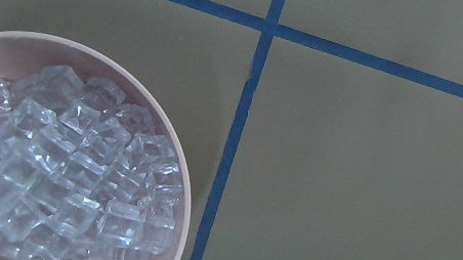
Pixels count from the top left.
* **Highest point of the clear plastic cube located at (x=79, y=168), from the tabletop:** 0.06 meters.
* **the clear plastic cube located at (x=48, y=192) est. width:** 0.02 meters.
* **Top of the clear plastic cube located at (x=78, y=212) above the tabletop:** 0.06 meters.
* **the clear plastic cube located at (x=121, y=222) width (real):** 0.03 meters.
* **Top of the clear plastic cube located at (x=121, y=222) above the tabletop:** 0.06 meters.
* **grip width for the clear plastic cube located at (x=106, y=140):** 0.03 meters.
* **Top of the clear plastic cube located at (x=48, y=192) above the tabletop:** 0.06 meters.
